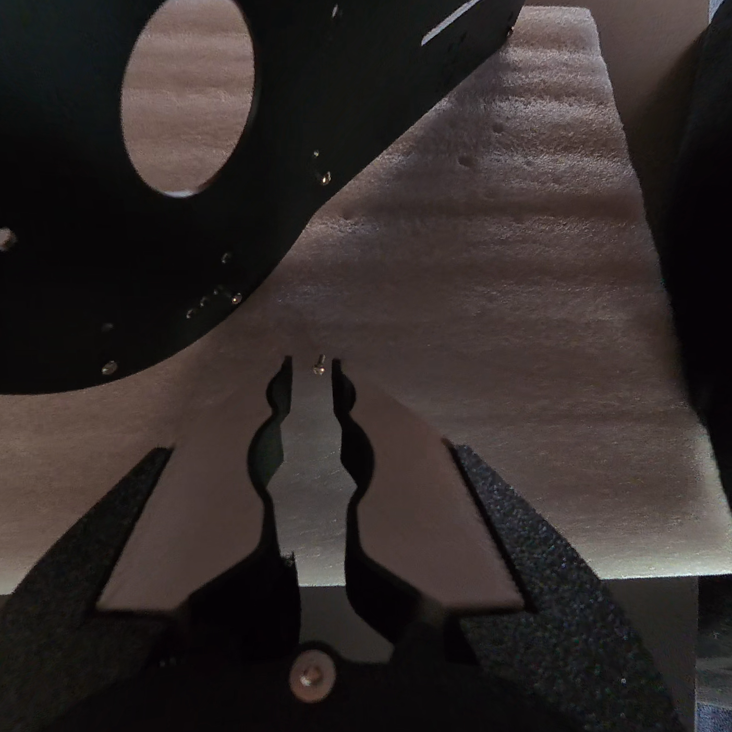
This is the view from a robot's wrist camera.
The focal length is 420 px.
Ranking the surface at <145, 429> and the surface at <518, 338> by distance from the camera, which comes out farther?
the surface at <518, 338>

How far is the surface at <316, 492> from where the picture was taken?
0.143 metres

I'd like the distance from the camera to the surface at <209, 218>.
0.120 metres

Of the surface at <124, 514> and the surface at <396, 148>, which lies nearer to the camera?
the surface at <124, 514>

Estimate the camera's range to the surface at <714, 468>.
0.169 metres

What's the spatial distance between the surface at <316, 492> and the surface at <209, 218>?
0.094 metres

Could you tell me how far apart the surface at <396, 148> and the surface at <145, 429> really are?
0.163 metres

